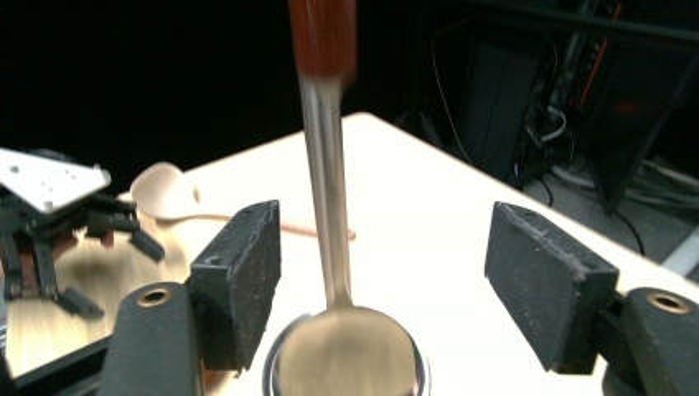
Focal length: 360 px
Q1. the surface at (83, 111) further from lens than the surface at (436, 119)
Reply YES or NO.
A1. NO

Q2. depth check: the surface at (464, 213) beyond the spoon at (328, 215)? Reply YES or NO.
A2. YES

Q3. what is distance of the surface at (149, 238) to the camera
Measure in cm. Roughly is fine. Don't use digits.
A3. thirty-nine centimetres

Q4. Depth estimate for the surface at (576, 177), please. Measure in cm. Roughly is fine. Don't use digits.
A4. one hundred sixty-one centimetres

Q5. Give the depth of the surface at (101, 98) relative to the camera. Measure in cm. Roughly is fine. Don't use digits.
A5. ninety-four centimetres

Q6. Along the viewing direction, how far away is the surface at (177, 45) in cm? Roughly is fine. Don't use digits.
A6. ninety-nine centimetres

